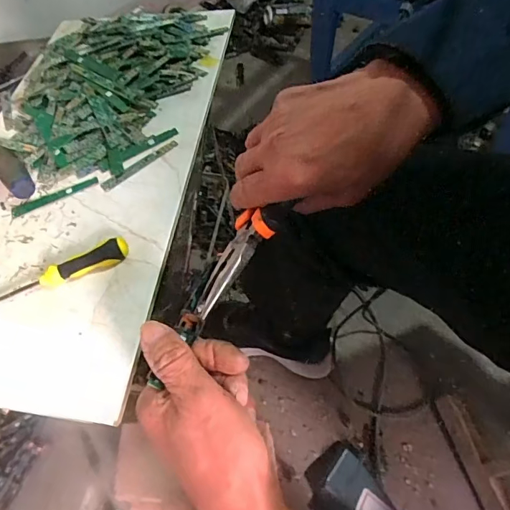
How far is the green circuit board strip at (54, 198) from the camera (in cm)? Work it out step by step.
Edge pixels: (11, 213), (97, 178)
Real span ~ 10.4 cm
Span in the image = sqrt((97 - 11)**2 + (213 - 178)**2) = 93 px
Focal length ~ 450 px
Depth = focal length * real span / span in the image = 450 * 10.4 / 93 = 50.3 cm
